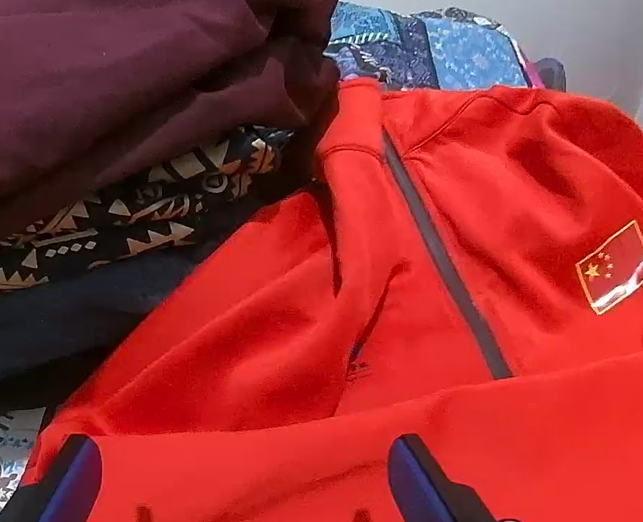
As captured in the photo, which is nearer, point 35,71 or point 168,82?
point 35,71

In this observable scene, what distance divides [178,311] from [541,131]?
0.243 m

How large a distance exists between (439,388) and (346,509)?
8.1 cm

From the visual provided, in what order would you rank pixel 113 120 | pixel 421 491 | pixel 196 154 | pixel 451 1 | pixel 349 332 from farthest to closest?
pixel 451 1, pixel 349 332, pixel 196 154, pixel 113 120, pixel 421 491

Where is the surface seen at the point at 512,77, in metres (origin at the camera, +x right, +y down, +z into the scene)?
(0.312, -0.298, 0.623)

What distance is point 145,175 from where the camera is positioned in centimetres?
14.6

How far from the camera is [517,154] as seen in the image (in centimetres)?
27.0

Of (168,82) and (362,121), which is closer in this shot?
(168,82)

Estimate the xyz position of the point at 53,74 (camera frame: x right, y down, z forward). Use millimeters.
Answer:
(-72, -57, 102)

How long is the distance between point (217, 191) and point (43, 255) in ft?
0.235

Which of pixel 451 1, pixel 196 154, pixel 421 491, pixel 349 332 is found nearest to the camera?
pixel 421 491

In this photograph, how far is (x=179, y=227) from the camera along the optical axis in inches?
6.55

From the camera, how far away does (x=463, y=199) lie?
27.2 centimetres

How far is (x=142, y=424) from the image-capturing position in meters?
0.177

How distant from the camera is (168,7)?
124 millimetres

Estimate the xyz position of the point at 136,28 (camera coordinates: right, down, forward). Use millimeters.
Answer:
(-53, -75, 117)

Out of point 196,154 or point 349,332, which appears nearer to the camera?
point 196,154

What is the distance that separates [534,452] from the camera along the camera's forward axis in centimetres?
16.8

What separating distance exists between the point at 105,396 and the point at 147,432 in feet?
0.087

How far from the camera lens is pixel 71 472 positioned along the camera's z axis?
0.078 m

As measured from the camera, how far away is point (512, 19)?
1.351 m

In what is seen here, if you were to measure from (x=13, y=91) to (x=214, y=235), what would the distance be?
102 millimetres

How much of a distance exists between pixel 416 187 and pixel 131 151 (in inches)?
7.96
